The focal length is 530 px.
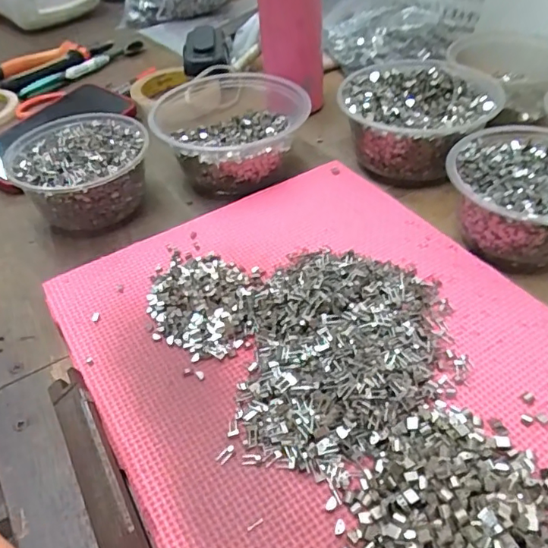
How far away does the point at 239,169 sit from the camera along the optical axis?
43.7 centimetres

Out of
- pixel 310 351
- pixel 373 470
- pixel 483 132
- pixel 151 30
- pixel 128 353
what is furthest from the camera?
pixel 151 30

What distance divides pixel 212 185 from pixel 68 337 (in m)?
0.182

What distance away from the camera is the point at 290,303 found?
33.0 centimetres

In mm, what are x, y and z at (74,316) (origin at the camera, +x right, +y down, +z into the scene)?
(-135, 29, 358)

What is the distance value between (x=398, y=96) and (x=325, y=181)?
0.110 metres

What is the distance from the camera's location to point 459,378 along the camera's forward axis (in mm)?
306

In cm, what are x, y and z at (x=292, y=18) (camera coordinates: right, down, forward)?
(1.8, -24.3, 50.3)

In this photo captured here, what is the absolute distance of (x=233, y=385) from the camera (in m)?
0.311

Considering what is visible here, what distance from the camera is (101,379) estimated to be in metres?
0.321

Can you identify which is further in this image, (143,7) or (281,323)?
(143,7)

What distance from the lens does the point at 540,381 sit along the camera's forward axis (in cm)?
30.2

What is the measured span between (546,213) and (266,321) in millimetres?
190

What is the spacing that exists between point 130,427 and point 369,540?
0.461 feet

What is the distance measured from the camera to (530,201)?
1.123 ft

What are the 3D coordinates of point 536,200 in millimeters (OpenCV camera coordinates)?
(170, -47, 342)

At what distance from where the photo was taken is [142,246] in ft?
1.338

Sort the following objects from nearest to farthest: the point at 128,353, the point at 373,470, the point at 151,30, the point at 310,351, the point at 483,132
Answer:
the point at 373,470, the point at 310,351, the point at 128,353, the point at 483,132, the point at 151,30

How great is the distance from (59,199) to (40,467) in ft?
0.647

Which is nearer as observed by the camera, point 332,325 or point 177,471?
point 177,471

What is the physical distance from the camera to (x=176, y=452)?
284 mm

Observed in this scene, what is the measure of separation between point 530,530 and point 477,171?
233mm

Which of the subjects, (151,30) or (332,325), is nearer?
(332,325)
